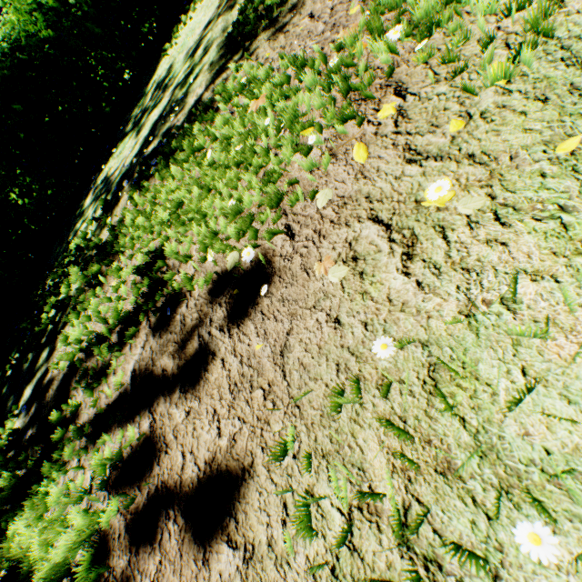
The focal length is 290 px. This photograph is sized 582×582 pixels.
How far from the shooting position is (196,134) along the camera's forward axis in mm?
2793

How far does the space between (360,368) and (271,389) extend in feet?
1.52

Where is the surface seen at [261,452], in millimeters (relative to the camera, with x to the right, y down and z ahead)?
(-129, 704, 1269)

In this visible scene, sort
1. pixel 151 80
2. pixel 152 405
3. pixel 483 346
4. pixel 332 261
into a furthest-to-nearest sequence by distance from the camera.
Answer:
pixel 151 80, pixel 152 405, pixel 332 261, pixel 483 346

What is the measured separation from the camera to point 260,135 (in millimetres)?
2129

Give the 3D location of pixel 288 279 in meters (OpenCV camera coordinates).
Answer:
(-0.01, -0.06, 1.47)

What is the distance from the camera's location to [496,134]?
1071 millimetres

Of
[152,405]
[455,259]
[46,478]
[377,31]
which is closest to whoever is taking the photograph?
[455,259]

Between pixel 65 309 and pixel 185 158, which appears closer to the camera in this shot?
pixel 185 158

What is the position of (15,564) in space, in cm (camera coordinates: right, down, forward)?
(-190, 189, 201)

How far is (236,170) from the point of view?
220 centimetres

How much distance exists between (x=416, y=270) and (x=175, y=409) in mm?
1568

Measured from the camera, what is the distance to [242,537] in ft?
3.89

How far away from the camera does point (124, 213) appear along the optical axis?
3.41 m

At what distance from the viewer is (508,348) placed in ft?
2.73

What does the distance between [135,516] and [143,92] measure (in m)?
7.23

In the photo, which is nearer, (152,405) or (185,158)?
(152,405)

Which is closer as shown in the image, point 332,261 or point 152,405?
point 332,261

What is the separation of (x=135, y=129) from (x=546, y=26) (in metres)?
5.68

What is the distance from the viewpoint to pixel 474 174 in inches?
42.1

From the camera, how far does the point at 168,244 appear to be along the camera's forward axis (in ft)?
8.27

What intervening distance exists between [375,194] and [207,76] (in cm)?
338

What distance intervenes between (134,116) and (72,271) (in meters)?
3.53
